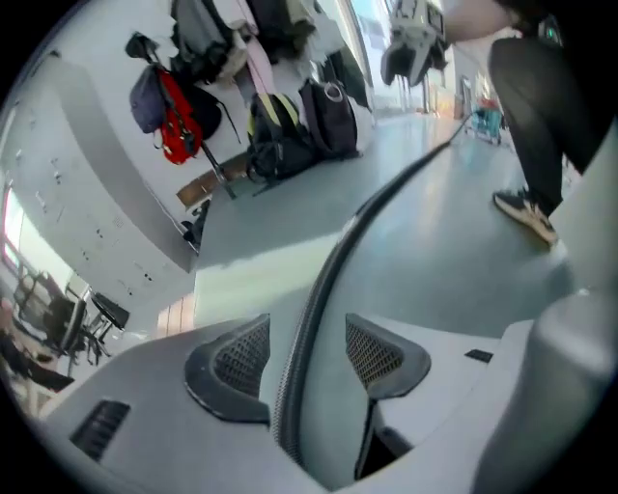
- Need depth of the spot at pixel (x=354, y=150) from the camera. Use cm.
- 70.3 centimeters.
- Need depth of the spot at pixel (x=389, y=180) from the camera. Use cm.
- 48.4 centimeters.
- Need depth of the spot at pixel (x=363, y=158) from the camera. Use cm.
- 67.7 centimeters.
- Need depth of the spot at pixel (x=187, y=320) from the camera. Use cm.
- 40.2 centimeters.
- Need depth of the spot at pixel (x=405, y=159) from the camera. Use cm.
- 58.4 centimeters.
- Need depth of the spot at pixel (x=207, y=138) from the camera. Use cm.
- 69.8 centimeters.
